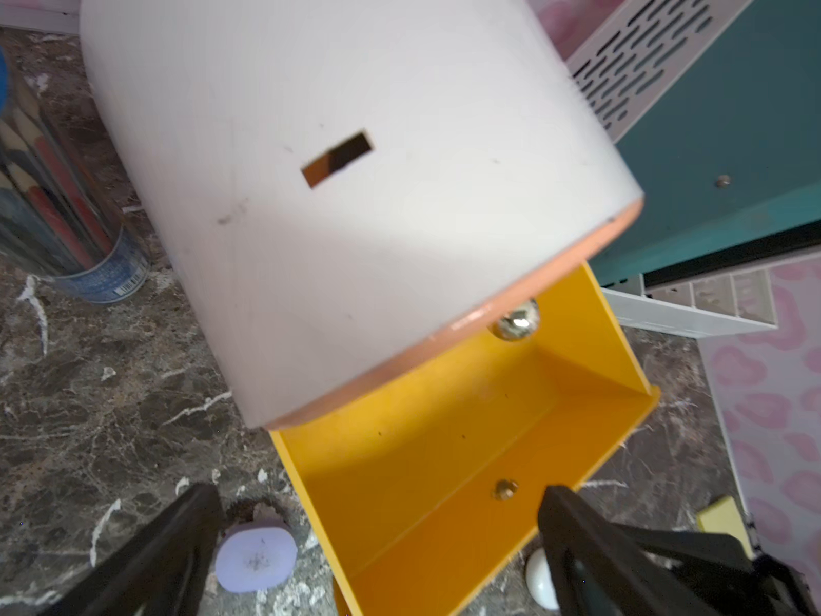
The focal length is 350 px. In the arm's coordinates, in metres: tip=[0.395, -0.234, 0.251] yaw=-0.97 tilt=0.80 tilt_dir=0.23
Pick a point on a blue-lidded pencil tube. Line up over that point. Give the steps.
Blue-lidded pencil tube: at (30, 213)
Going straight down, the gripper lands at: (287, 436)
Offset right in the picture ≈ -0.136 m
Offset up in the picture ≈ 0.103 m
Picture right, in the arm's axes = (cos(yaw), sin(yaw)) = (cos(-0.97), sin(-0.97)) = (0.565, -0.825)
Picture up, in the arm's axes = (-sin(yaw), cos(yaw)) = (0.825, 0.565)
Move = offset right × picture right + offset up × picture up = -0.136 × (0.565, -0.825) + 0.103 × (0.825, 0.565) = (0.008, 0.170) m
Target = tip + move = (0.395, -0.234) + (0.008, 0.170) = (0.403, -0.064) m
Length of the move = √(0.008² + 0.170²) = 0.170 m
Lined up already (within 0.02 m)? 0.170 ≥ 0.02, so no
